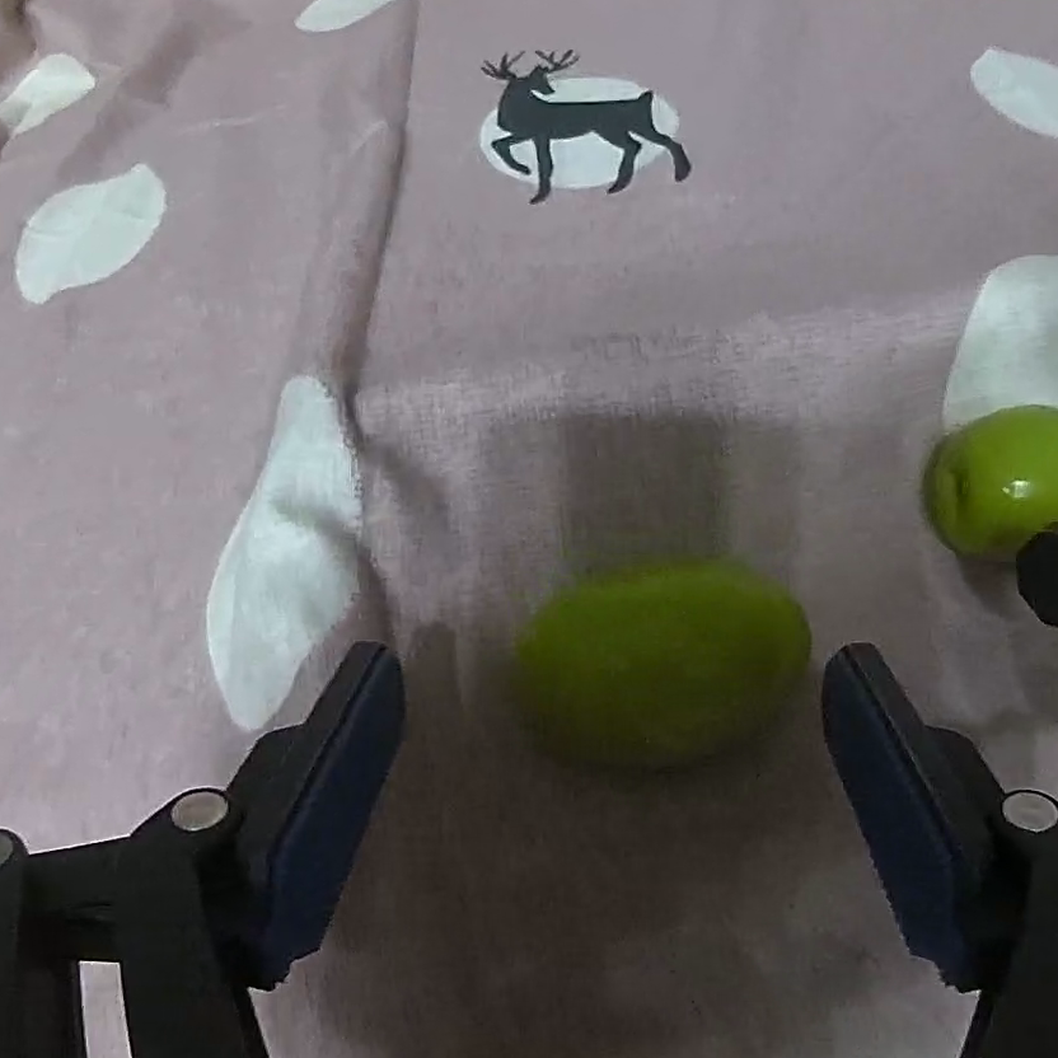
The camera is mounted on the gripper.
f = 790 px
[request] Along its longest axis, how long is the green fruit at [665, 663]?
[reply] It measures roughly 51 millimetres.
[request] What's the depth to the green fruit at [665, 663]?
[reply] I'd estimate 120 millimetres.
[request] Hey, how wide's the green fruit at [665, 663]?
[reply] My estimate is 34 millimetres.
